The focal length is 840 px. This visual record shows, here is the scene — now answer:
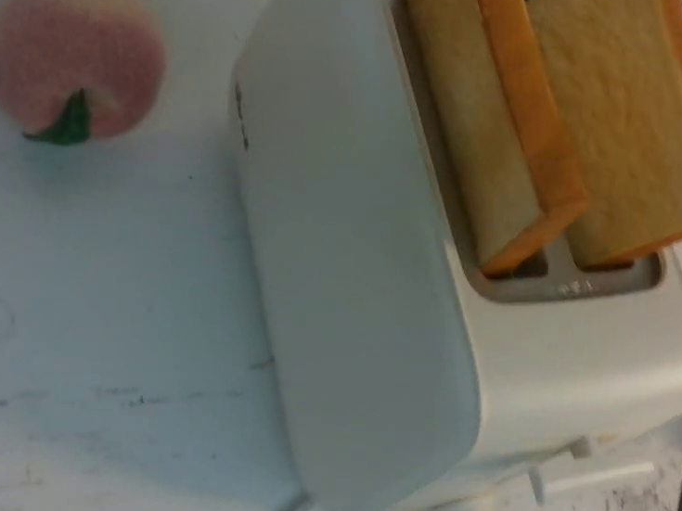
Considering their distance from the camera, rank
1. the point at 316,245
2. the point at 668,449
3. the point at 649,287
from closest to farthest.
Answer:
the point at 649,287, the point at 316,245, the point at 668,449

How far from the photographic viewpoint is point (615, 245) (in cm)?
30.6

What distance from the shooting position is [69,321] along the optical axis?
39.6cm

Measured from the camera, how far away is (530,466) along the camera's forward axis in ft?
0.999

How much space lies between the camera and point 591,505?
0.465 metres

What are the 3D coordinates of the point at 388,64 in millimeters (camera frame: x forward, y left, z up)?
(310, -18, 70)

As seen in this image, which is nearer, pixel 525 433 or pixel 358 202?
pixel 525 433

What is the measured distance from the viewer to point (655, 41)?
28.5 cm

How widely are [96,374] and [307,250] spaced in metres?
0.116

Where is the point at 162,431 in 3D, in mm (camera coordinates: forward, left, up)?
(391, 81, -81)

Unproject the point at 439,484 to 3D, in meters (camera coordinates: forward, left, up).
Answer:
(0.308, -0.037, -0.085)

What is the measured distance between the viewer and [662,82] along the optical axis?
284 mm

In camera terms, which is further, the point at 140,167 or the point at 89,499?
the point at 140,167

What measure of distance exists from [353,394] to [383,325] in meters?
0.038

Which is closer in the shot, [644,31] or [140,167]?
[644,31]

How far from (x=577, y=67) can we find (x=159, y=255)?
0.222 meters

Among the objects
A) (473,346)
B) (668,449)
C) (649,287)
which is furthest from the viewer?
(668,449)

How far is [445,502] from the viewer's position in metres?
0.358

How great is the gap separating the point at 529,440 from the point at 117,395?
19.7 cm

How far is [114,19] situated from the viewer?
1.280 ft

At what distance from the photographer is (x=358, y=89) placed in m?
0.322

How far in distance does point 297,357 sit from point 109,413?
0.291 ft

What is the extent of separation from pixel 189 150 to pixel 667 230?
262mm
